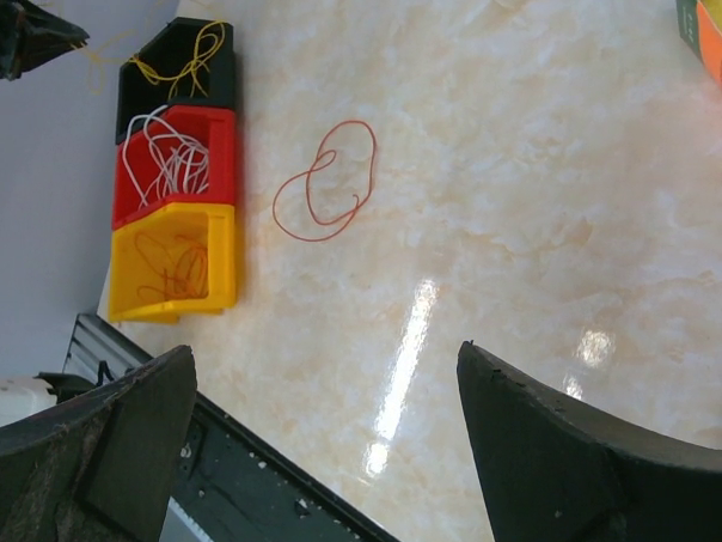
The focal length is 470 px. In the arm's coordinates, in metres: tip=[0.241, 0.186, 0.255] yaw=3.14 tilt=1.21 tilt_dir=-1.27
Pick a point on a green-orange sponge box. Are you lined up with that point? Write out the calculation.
Green-orange sponge box: pixel (693, 18)
Going straight down, the gripper lands at: (538, 379)
Offset right in the picture ≈ 0.119 m
Offset up in the picture ≈ 0.200 m
Picture right, in the arm's axes = (cos(yaw), sin(yaw)) = (cos(3.14), sin(3.14)) = (-1.000, 0.002)
Picture up, in the arm's axes = (-sin(yaw), cos(yaw)) = (-0.002, -1.000)
Move = offset right · picture right + offset up · picture up = 0.119 · (-1.000, 0.002) + 0.200 · (-0.002, -1.000) = (-0.119, -0.200) m
Goal = tip + move = (0.241, 0.186) + (-0.119, -0.200) = (0.122, -0.014) m
Distance to move = √((-0.119)² + (-0.200)²) = 0.233 m
Lined up (within 0.02 m)? 0.233 ≥ 0.02, so no
